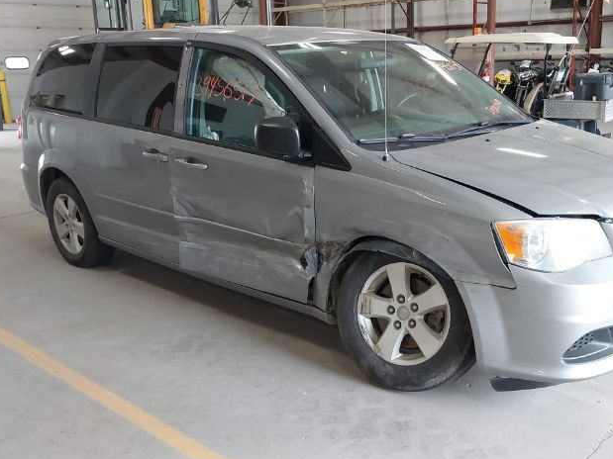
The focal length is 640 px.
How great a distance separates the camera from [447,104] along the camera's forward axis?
351 centimetres

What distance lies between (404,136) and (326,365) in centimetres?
123

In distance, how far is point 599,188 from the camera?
2.62 m

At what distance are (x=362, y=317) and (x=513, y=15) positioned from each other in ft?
57.9

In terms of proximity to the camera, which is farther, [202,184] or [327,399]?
[202,184]

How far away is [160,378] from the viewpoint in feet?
10.6

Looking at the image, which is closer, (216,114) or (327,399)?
(327,399)

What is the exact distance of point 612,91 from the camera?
7.12 metres

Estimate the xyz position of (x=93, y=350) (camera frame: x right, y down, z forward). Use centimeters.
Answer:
(-116, 66, 356)

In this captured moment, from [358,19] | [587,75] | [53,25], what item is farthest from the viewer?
[358,19]

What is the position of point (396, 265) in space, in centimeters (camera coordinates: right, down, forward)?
(40, 16, 280)

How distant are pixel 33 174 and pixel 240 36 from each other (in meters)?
2.40

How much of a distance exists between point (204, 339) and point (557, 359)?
1950 mm

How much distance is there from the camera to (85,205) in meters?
4.54

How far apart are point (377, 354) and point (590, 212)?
114cm

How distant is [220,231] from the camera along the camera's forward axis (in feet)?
11.5

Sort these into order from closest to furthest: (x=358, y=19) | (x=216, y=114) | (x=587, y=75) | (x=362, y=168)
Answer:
(x=362, y=168) < (x=216, y=114) < (x=587, y=75) < (x=358, y=19)

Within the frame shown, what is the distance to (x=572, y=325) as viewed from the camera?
2376 millimetres

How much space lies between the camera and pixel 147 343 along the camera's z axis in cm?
362

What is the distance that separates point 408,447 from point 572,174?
1.36 meters

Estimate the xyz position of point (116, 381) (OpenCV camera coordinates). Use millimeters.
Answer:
(-935, 750, 3217)

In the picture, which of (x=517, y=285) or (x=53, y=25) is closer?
(x=517, y=285)

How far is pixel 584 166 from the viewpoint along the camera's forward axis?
2829 mm
